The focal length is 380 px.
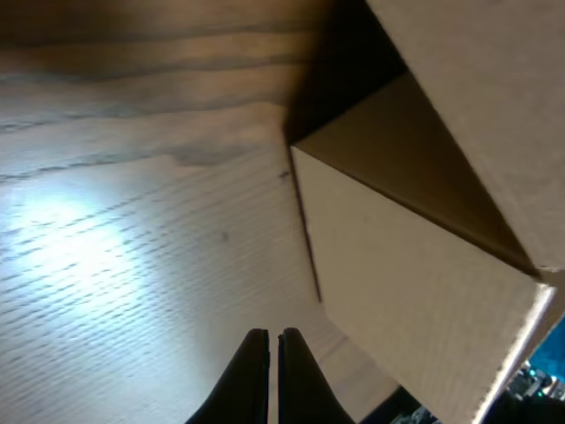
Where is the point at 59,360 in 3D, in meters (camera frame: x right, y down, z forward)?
(-0.088, 0.059, 0.147)

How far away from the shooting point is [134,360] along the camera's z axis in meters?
0.17

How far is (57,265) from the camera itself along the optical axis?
0.423 ft

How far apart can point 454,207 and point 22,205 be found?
13.4 centimetres

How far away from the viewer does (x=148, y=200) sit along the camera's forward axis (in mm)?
140

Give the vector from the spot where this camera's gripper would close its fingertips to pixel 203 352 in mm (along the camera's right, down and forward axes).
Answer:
(-39, 41, 106)

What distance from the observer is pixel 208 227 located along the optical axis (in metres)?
0.16

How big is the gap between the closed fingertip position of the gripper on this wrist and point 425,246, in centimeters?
6.8

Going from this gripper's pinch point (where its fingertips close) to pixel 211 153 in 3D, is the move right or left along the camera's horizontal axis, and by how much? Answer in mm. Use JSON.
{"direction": "left", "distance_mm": 24}

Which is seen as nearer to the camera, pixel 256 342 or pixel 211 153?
pixel 256 342

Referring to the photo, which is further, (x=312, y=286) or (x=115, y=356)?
(x=312, y=286)

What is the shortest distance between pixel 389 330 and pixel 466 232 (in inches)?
3.59

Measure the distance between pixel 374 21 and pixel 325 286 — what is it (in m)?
0.14

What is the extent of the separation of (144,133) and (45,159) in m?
0.03

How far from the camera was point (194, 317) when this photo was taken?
0.18m

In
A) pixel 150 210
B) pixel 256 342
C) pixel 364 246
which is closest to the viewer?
pixel 256 342

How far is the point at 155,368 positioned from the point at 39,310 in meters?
0.07

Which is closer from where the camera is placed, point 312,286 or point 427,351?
point 427,351

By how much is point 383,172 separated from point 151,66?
87 millimetres

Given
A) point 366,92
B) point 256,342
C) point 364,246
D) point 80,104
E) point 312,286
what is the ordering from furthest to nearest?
1. point 312,286
2. point 366,92
3. point 364,246
4. point 80,104
5. point 256,342

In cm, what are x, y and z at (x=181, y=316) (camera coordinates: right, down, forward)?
(-4.7, 4.9, 17.8)

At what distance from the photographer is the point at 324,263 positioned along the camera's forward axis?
0.674ft

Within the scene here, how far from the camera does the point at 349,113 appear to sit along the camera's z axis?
177mm

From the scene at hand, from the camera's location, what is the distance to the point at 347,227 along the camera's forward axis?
0.543 feet

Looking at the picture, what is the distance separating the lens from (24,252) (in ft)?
0.39

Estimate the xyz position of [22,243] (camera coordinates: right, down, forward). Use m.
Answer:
(-0.082, 0.010, 0.118)

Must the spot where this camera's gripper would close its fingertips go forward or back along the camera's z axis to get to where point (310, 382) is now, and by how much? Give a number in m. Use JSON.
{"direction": "back", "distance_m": 0.028}
